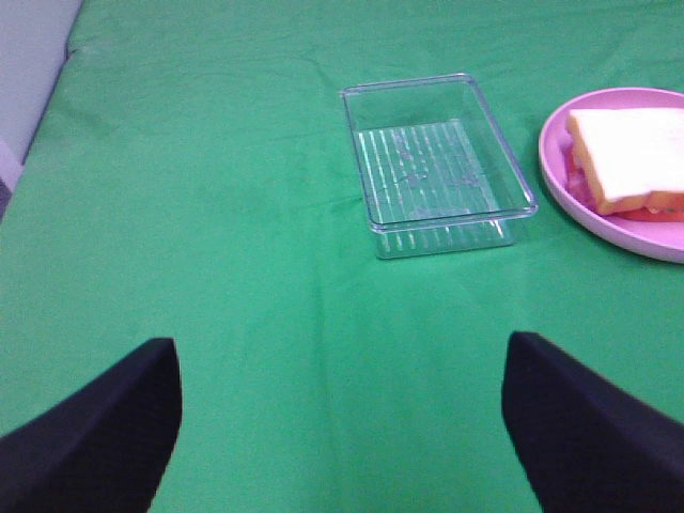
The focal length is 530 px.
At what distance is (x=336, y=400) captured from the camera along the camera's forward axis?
36.8 cm

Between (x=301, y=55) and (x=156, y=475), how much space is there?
24.11 inches

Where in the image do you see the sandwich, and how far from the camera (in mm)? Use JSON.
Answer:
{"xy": [631, 158], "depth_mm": 444}

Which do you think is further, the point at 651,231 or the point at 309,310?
the point at 651,231

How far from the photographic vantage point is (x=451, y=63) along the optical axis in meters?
0.633

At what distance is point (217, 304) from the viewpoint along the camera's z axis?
0.423 m

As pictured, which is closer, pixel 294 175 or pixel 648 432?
pixel 648 432

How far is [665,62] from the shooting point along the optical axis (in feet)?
2.025

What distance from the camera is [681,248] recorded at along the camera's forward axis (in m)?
0.409

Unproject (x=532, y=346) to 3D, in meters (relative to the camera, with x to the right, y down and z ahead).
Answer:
(0.039, 0.023, 0.107)

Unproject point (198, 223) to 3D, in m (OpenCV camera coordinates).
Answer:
(-0.128, -0.008, 0.479)

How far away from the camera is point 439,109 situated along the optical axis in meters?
0.552

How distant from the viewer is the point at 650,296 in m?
0.414

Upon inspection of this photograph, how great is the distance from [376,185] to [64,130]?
0.345 meters

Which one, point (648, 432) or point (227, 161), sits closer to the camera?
point (648, 432)

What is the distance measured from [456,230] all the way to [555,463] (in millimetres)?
370

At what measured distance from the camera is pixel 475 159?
0.521 metres

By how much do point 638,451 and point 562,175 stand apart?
45.7 centimetres
